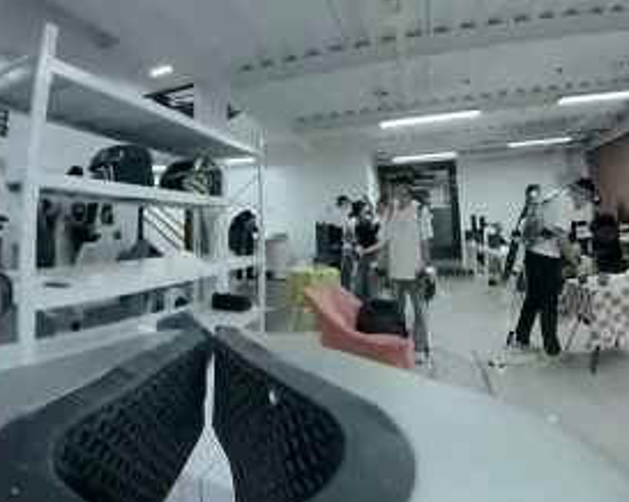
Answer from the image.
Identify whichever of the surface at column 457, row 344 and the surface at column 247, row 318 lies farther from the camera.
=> the surface at column 457, row 344
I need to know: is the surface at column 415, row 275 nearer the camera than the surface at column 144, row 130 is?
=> nope
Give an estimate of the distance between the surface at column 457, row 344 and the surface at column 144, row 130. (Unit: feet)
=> 12.0 ft
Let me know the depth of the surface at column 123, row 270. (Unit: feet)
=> 5.6 ft
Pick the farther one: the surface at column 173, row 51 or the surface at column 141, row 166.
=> the surface at column 173, row 51
